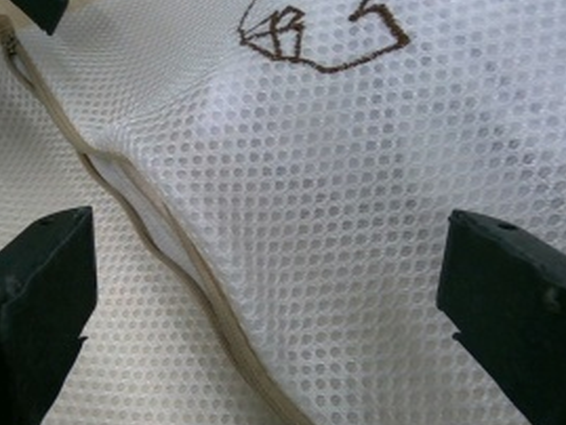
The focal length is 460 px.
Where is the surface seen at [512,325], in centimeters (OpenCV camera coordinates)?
(3.9, 1.9, 8.4)

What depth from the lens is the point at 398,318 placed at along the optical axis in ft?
0.415

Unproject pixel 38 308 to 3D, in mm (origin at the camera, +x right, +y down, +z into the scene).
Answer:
(-36, 14, 64)

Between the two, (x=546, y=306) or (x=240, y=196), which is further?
(x=240, y=196)

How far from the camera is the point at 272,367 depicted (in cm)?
14.0

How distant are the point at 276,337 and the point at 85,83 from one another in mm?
152

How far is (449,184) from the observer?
5.55 inches

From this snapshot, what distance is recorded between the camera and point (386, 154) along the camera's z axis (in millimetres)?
152

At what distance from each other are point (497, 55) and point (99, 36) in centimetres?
18.3

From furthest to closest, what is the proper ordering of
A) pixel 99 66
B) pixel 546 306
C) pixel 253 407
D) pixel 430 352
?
pixel 99 66 > pixel 253 407 > pixel 430 352 > pixel 546 306

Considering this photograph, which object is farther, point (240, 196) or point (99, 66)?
point (99, 66)

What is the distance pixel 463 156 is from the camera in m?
0.149

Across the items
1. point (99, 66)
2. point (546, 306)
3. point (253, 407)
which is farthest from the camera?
point (99, 66)

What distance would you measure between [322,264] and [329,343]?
24mm

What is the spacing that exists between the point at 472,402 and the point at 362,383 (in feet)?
0.119

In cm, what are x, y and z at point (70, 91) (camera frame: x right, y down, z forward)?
(-10.2, -5.8, 20.7)

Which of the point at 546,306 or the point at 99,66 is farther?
the point at 99,66

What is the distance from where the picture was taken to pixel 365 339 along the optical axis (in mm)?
141

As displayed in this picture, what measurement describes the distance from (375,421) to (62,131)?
169 millimetres

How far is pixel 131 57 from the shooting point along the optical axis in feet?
0.709

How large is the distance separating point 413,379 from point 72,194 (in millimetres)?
140

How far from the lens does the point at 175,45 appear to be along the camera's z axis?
0.219 meters

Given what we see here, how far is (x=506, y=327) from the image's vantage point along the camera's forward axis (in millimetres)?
86
